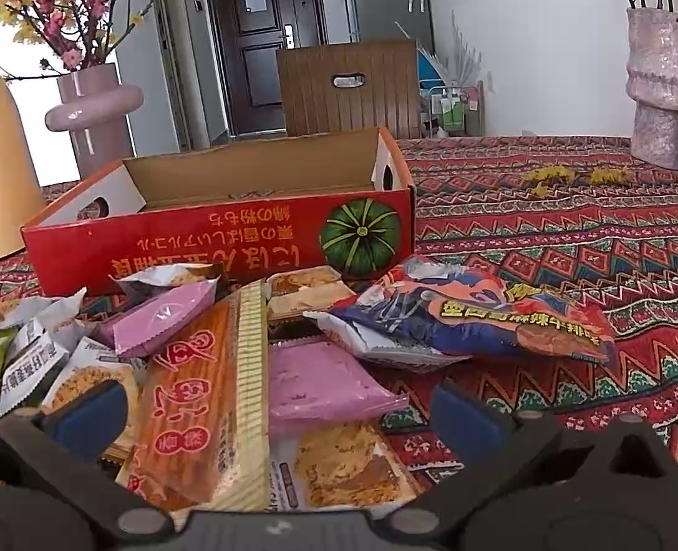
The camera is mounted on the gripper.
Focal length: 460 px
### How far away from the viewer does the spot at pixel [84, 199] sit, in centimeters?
~42.9 cm

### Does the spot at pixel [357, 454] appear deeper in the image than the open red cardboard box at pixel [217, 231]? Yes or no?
no

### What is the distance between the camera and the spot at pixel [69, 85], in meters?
~0.518 m

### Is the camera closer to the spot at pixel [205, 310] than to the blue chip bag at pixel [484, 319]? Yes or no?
no

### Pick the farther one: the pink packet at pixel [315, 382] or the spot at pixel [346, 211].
the spot at pixel [346, 211]

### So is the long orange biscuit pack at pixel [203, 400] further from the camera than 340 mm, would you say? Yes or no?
no

